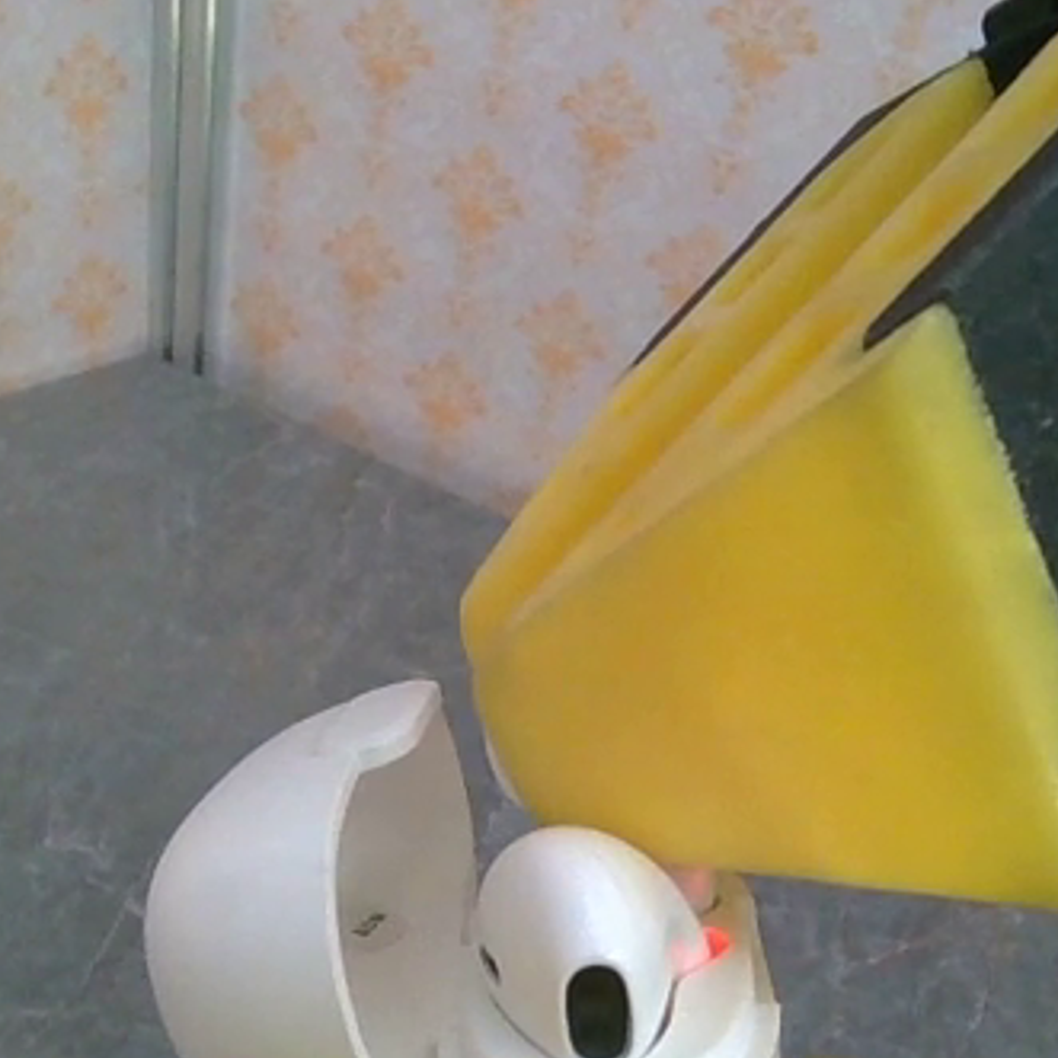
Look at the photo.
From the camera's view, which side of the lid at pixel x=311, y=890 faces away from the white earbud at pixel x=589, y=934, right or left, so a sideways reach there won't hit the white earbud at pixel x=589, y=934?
left
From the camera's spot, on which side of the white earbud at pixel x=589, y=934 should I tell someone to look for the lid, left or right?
left
